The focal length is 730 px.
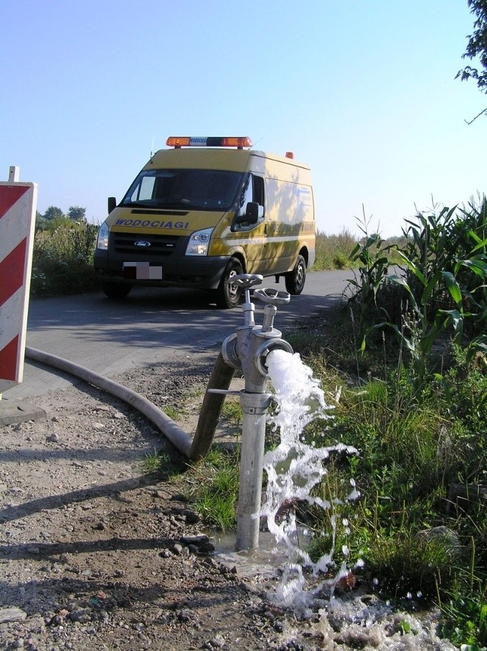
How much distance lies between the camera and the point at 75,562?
121 inches

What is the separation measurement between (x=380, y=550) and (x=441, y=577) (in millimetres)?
272

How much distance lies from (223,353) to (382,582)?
1.24m

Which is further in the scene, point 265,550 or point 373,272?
point 373,272

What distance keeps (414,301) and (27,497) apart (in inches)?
128

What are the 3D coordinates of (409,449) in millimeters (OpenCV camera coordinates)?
(929, 696, 4102)

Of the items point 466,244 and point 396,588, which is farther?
point 466,244

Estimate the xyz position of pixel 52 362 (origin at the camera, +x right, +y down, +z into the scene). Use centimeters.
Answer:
(-169, 33, 650)

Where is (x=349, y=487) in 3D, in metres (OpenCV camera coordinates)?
(0.56, 0.85, 3.84)

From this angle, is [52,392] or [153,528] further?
[52,392]

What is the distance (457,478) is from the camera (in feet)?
12.4

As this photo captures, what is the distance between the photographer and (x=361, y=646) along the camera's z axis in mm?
2656

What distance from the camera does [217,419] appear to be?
12.8ft

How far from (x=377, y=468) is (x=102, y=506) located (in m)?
1.50

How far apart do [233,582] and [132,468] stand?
1.34 meters

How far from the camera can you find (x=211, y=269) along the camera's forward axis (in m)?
10.9

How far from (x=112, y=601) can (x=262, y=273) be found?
33.3ft

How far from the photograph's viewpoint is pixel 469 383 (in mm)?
4785

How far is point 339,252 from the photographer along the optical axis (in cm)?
2853

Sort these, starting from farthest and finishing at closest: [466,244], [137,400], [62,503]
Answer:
[466,244] → [137,400] → [62,503]

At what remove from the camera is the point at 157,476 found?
13.4ft

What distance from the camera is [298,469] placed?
3.98 meters

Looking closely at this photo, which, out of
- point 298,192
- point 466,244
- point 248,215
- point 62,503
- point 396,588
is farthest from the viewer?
point 298,192
